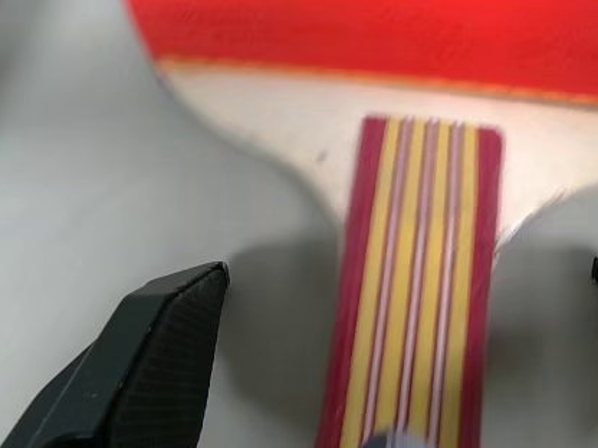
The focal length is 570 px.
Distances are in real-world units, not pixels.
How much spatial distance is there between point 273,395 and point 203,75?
6.0 centimetres

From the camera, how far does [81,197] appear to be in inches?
4.53

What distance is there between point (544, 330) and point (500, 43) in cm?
5.4

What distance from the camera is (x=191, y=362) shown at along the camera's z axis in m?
0.08

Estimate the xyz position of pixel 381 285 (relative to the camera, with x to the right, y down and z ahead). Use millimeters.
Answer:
(13, 10, 88)

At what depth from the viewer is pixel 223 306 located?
107 millimetres

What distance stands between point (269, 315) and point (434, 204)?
0.04 metres

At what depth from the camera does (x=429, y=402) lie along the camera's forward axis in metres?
0.08

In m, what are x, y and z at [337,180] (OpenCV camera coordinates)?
(0.007, -0.008, 0.098)

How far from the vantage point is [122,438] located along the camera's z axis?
63mm

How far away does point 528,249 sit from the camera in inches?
4.22

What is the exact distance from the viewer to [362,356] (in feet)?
0.28

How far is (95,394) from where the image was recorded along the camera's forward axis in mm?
64

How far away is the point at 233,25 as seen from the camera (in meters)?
0.11

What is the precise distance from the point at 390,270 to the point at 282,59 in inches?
1.79

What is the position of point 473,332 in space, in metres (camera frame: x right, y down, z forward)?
(0.027, 0.017, 0.085)

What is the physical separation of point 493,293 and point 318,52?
5.6cm
